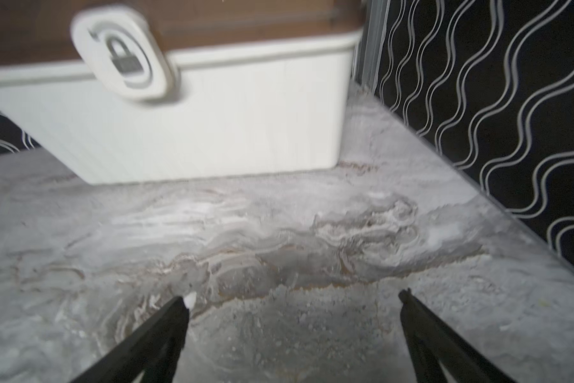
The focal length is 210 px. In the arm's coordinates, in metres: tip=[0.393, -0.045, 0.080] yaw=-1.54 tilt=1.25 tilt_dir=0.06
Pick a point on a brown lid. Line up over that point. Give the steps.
Brown lid: at (220, 24)
Spot straight below the gripper: (305, 347)
Gap right in the picture: about -0.047 m
Gap up in the picture: about 0.140 m
Picture right, in the arm's axes = (cos(yaw), sin(yaw)) = (cos(-1.54), sin(-1.54)) = (0.031, -1.000)
Picture up, in the arm's axes = (-sin(yaw), cos(yaw)) = (1.000, 0.031)
Move = gap right * picture right + gap up * picture up = -0.047 * (0.031, -1.000) + 0.140 * (1.000, 0.031) = (0.139, 0.051) m
Target = tip + move = (0.393, -0.045) + (0.139, 0.051) = (0.532, 0.006) m
Length of the move = sqrt(0.139^2 + 0.051^2) = 0.148 m
Lined up before the move (within 0.02 m)? 0.148 >= 0.02, so no
